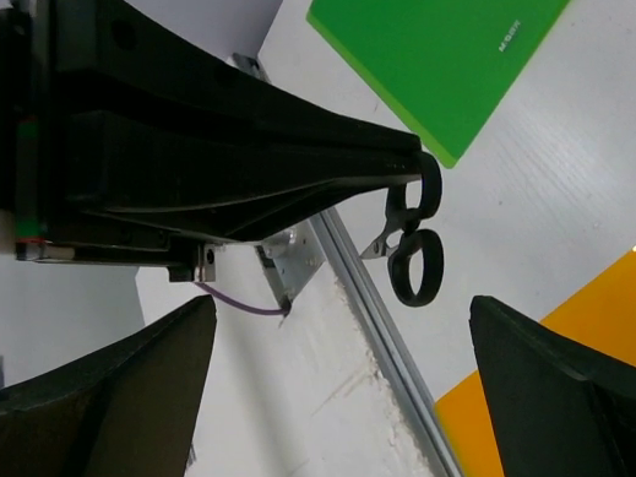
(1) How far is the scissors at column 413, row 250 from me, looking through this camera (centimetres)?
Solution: About 18.3 cm from the camera.
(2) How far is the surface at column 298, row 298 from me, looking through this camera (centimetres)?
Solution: About 59.6 cm from the camera.
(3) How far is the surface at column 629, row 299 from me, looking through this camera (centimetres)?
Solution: About 29.7 cm from the camera.
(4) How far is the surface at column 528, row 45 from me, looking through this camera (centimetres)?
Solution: About 35.5 cm from the camera.
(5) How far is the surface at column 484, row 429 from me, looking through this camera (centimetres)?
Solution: About 38.4 cm from the camera.
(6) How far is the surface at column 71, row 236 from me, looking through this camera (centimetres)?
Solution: About 11.8 cm from the camera.
